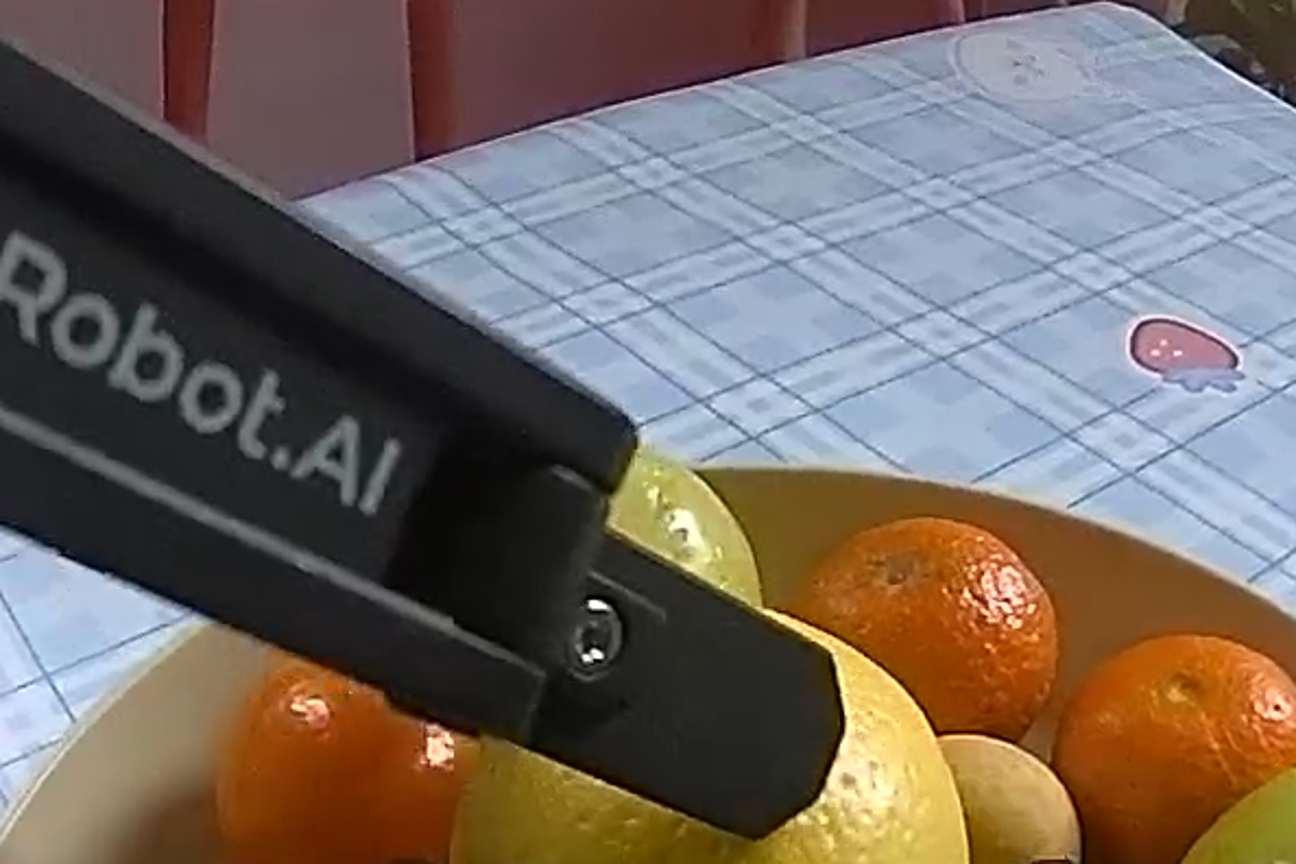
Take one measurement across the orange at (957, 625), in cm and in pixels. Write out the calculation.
Real size ≈ 3.2 cm
Edges: (849, 538), (1046, 696)
Size in the image = √((1046 - 849)² + (696 - 538)²) = 253 px
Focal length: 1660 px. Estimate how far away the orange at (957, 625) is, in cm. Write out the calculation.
Distance from the camera = focal length × real size / size in the image = 1660 × 3.2 / 253 = 21.0 cm
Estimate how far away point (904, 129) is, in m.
0.416
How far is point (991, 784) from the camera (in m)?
0.176
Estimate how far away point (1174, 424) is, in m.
0.297
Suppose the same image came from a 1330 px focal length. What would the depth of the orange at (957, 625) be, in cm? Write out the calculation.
Distance from the camera = focal length × real size / size in the image = 1330 × 3.2 / 253 = 16.8 cm
